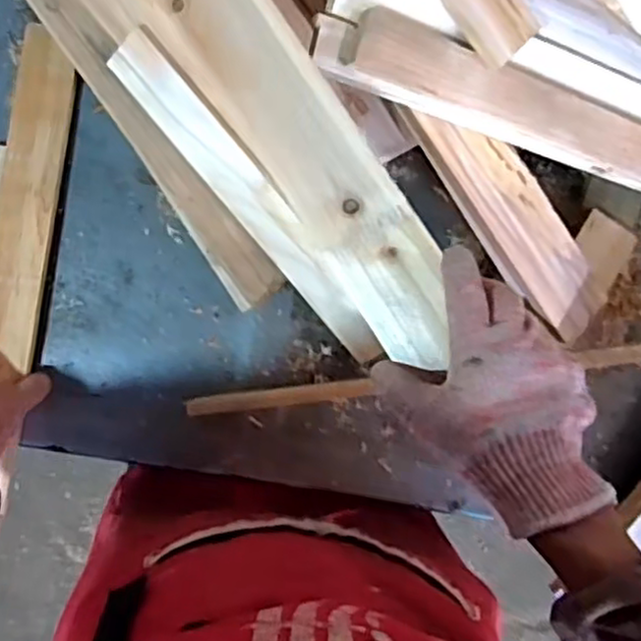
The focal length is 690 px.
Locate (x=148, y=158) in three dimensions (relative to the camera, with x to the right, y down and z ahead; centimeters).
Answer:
(-17.1, -16.0, 64.4)

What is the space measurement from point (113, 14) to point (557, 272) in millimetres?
470

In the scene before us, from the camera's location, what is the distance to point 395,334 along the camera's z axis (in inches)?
19.59

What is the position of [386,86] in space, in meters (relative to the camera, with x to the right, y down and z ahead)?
(0.047, -0.182, 0.528)

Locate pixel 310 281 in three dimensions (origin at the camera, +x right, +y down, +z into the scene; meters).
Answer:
(-0.015, -0.041, 0.672)

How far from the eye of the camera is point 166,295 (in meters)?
0.683

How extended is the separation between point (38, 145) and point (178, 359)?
261mm

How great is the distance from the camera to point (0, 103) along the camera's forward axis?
0.663m

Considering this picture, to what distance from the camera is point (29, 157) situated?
65.1 centimetres

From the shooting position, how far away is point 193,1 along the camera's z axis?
482mm

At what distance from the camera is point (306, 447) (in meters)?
0.702

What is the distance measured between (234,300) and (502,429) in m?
0.319

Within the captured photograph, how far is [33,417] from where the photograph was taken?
67.0cm

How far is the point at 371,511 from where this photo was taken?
801 millimetres

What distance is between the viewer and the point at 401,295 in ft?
1.621
